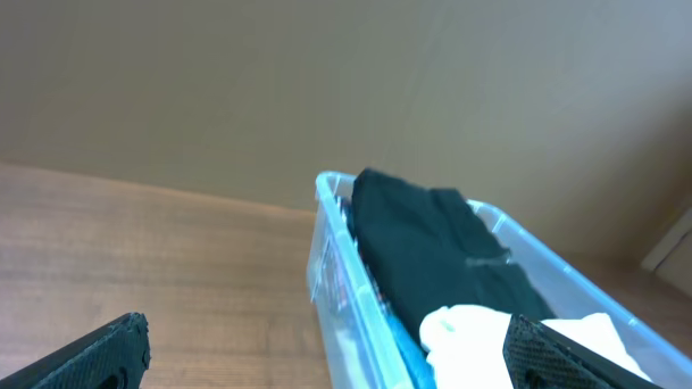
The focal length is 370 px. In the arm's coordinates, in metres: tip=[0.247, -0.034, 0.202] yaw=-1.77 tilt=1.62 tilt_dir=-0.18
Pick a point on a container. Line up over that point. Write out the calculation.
Container: at (359, 346)
Spot straight below the gripper: below the image
Offset right in the image ≈ 0.060 m
Offset up in the image ≈ 0.139 m
Image right, in the arm's axes = (cos(yaw), sin(yaw)) = (cos(-1.77), sin(-1.77)) = (-0.198, -0.980)
Image up, in the arm's axes = (-sin(yaw), cos(yaw)) = (0.980, -0.198)
Move = offset right · image right + offset up · image up = 0.060 · (-0.198, -0.980) + 0.139 · (0.980, -0.198) = (0.124, -0.086) m
Goal = tip + move = (0.247, -0.034) + (0.124, -0.086) = (0.371, -0.120) m
Distance to move = √(0.124² + (-0.086)²) = 0.151 m
Lined up to begin with (within 0.02 m)? 0.151 ≥ 0.02, so no
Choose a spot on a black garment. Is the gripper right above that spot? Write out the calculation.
Black garment: at (435, 257)
Spot straight below the gripper: below the image
Offset right in the image ≈ 0.137 m
Offset up in the image ≈ 0.247 m
Image right, in the arm's axes = (cos(yaw), sin(yaw)) = (cos(-1.77), sin(-1.77)) = (-0.198, -0.980)
Image up, in the arm's axes = (-sin(yaw), cos(yaw)) = (0.980, -0.198)
Move = offset right · image right + offset up · image up = 0.137 · (-0.198, -0.980) + 0.247 · (0.980, -0.198) = (0.215, -0.183) m
Goal = tip + move = (0.247, -0.034) + (0.215, -0.183) = (0.462, -0.217) m
Distance to move = √(0.215² + (-0.183)²) = 0.282 m
Lined up (within 0.02 m)? 0.282 ≥ 0.02, so no
